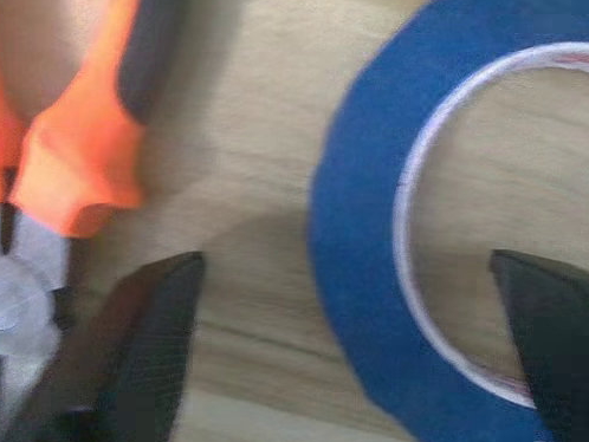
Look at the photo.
Of the spot at pixel column 40, row 332 and the spot at pixel column 494, row 233, the lower depth value goes to the spot at pixel column 40, row 332.
Of the pliers at column 82, row 149 and the spot at pixel column 224, row 223, the lower depth value goes to the pliers at column 82, row 149.
Of the spot at pixel column 227, row 249 and the spot at pixel column 178, row 358, the lower depth value goes to the spot at pixel column 178, row 358.
The distance from the camera to the tape at column 370, row 292 comes out to 10 cm.
Relative to the camera, the spot at pixel column 473, row 363 sits at a depth of 11 cm.
Looking through the camera, the spot at pixel column 510, row 324 is about 9 cm away.
The actual distance between the tape at column 370, row 292 and the pliers at column 82, row 149 is close to 6 cm.
